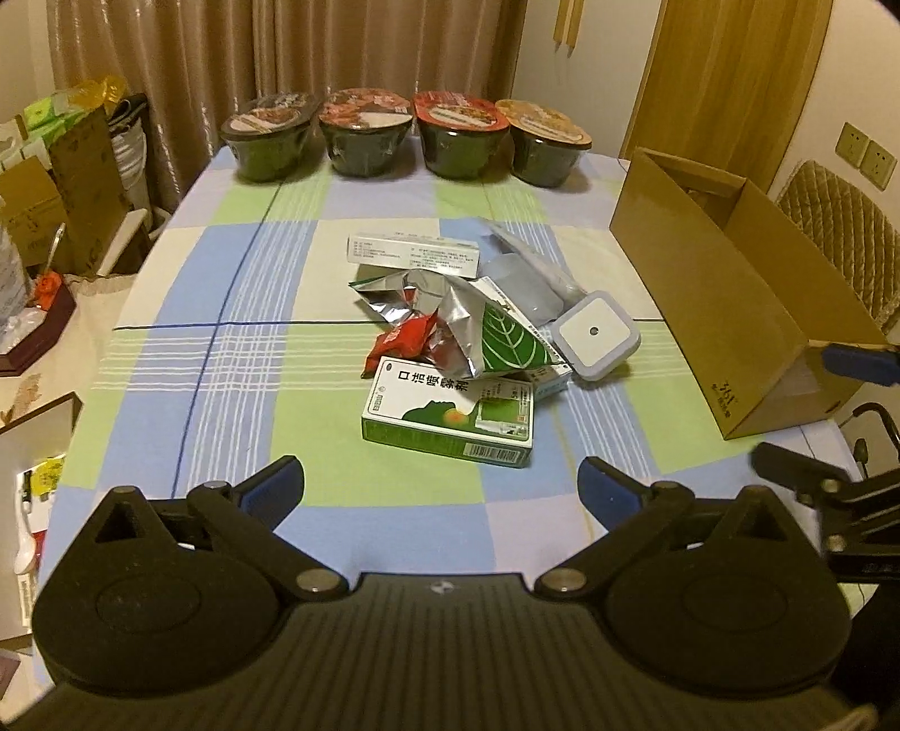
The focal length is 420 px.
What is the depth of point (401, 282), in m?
0.35
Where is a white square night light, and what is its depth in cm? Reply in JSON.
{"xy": [595, 332], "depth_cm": 33.9}
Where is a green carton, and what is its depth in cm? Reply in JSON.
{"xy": [450, 419], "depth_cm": 27.8}
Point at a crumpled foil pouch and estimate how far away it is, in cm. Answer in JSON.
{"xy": [478, 329], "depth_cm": 28.3}
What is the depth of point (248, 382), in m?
0.32
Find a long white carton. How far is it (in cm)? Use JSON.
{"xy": [414, 253], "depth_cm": 37.3}
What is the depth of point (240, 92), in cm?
110.9
